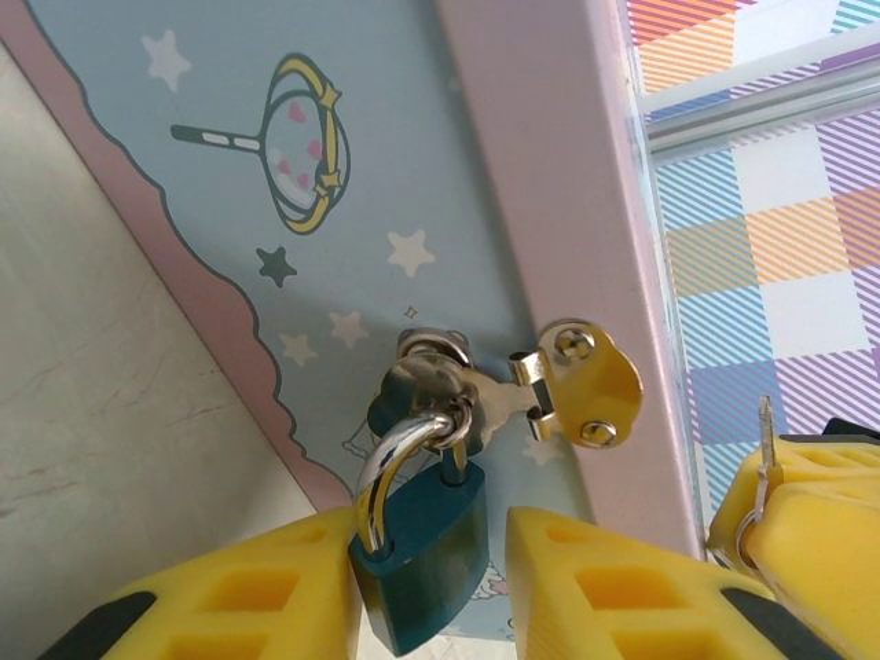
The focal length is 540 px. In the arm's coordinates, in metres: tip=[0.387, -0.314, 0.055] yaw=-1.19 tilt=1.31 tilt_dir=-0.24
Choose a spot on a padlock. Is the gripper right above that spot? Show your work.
Padlock: pixel (420, 546)
Spot straight below the gripper: (436, 536)
Gap right in the picture ≈ -0.015 m
Gap up in the picture ≈ -0.004 m
Picture right, in the arm's axes = (cos(yaw), sin(yaw)) = (cos(-1.19), sin(-1.19)) = (0.372, -0.928)
Picture up, in the arm's axes = (-sin(yaw), cos(yaw)) = (0.928, 0.372)
Move = gap right * picture right + gap up * picture up = -0.015 * (0.372, -0.928) + (-0.004) * (0.928, 0.372) = (-0.009, 0.012) m
New position = tip + move = (0.387, -0.314) + (-0.009, 0.012) = (0.378, -0.302) m
Distance to move = sqrt((-0.009)^2 + 0.012^2) = 0.015 m
Lined up (within 0.02 m)? 0.015 < 0.02, so yes
